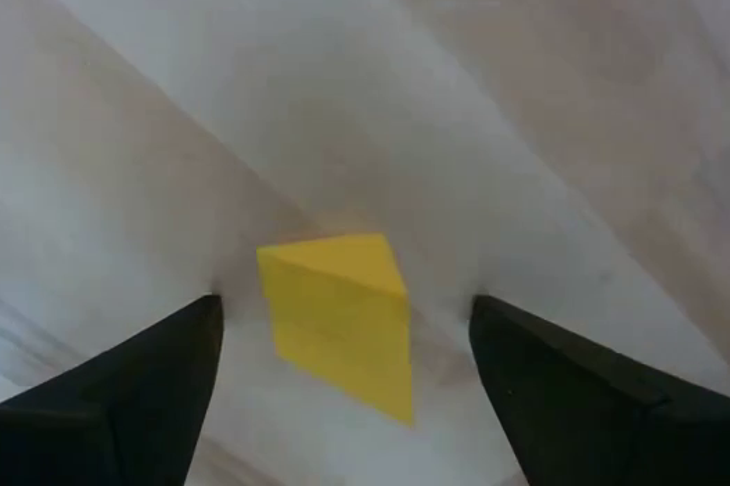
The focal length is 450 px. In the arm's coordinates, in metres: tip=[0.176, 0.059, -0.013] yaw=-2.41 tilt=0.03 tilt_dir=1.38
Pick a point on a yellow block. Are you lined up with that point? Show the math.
Yellow block: at (341, 317)
Where the gripper would land: (350, 315)
Offset right in the picture ≈ -0.002 m
Offset up in the picture ≈ 0.002 m
Picture right, in the arm's axes = (cos(yaw), sin(yaw)) = (cos(-2.41), sin(-2.41)) = (-0.744, -0.668)
Picture up, in the arm's axes = (-sin(yaw), cos(yaw)) = (0.668, -0.744)
Move = offset right · picture right + offset up · picture up = -0.002 · (-0.744, -0.668) + 0.002 · (0.668, -0.744) = (0.003, 0.000) m
Goal = tip + move = (0.176, 0.059) + (0.003, 0.000) = (0.179, 0.059) m
Distance to move = √(0.003² + 0.000²) = 0.003 m
Lined up (within 0.02 m)? 0.003 < 0.02, so yes
